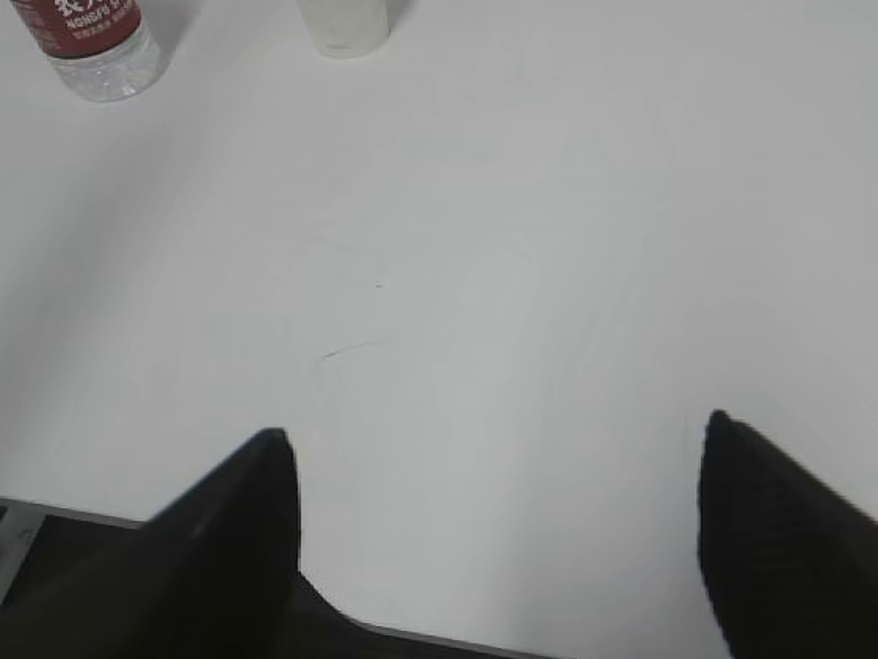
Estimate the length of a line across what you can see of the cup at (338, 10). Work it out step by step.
Physical size ≈ 5.7 cm
Edges: (300, 10), (388, 10)
Size in pixels = 388 − 300 = 88 px
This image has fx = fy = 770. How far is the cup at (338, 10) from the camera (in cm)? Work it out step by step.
Distance = focal length × physical size / size in pixels = 770 × 5.7 / 88 = 49.9 cm
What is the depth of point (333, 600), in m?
0.33
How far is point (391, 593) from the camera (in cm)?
32.5
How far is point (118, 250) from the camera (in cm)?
43.5
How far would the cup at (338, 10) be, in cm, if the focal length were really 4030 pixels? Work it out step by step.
Distance = focal length × physical size / size in pixels = 4030 × 5.7 / 88 = 261.0 cm
